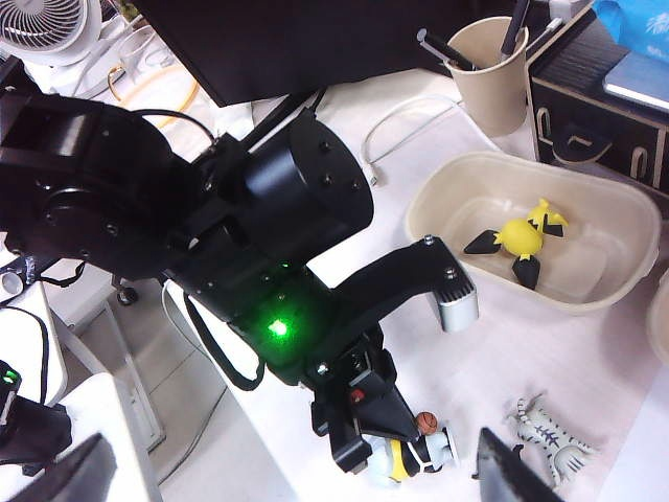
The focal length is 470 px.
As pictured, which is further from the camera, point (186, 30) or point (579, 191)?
point (186, 30)

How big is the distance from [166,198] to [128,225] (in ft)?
0.080

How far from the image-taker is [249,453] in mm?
1296

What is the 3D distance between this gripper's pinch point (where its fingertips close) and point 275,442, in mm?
342

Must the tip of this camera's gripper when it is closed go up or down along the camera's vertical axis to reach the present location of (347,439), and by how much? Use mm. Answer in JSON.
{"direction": "down", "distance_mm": 54}

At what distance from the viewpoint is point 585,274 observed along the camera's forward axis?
0.378 meters

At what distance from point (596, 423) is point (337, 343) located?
0.654ft

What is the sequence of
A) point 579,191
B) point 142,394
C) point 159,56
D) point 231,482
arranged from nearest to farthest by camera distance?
point 579,191 → point 159,56 → point 231,482 → point 142,394

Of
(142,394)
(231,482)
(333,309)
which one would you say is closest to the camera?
(333,309)

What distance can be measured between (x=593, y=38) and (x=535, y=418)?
280 mm

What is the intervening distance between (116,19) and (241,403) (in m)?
0.883

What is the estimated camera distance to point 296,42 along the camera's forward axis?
1.731ft

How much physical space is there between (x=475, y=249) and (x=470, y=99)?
0.490ft

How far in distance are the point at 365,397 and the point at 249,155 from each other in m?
0.145

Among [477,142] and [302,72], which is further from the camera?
[302,72]

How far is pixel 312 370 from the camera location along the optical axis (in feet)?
0.844

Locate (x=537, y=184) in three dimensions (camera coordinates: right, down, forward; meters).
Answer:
(0.169, -0.055, 0.408)

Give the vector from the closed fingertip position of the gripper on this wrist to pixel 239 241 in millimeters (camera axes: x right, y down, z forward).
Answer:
(-36, -41, 117)

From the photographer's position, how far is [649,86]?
0.307 metres

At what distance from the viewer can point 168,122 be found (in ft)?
2.484

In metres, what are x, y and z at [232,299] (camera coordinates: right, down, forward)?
(-0.053, 0.025, 0.236)

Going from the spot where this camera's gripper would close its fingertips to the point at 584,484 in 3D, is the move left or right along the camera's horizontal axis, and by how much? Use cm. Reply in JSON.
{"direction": "right", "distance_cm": 16.6}

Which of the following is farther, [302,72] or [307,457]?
[302,72]

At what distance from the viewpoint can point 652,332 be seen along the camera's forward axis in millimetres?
295

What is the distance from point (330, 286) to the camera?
476mm

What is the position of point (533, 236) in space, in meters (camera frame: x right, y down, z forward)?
(0.157, -0.010, 0.389)

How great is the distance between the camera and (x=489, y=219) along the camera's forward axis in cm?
44.0
